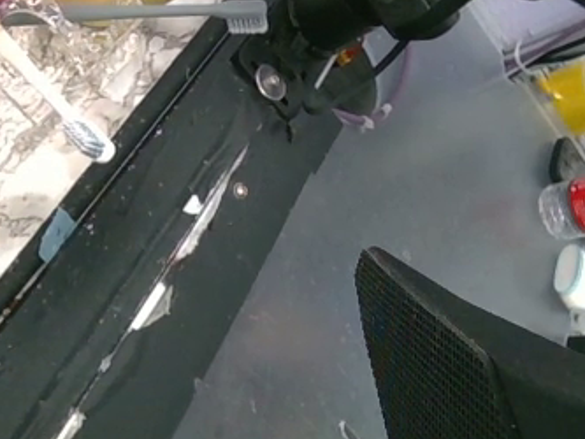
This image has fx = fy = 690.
Prompt: Is it the point at x=568, y=95 or the point at x=215, y=359 that's closer to the camera?
Response: The point at x=215, y=359.

Prompt: What is the true 3D distance from the point at x=34, y=165 to the point at x=568, y=95? Give it in cm. Roughly is fine.
Response: 73 cm.

Prompt: how far apart the point at x=234, y=290 and the point at x=580, y=209
Give it in cm. Roughly is fine.
Response: 47 cm.

Prompt: How far back from the lens is the point at x=173, y=134? Give it in cm. Roughly is fine.
Response: 47 cm.

Prompt: The point at x=580, y=209 and the point at x=234, y=290: which one is nearer to the camera?
Response: The point at x=234, y=290.

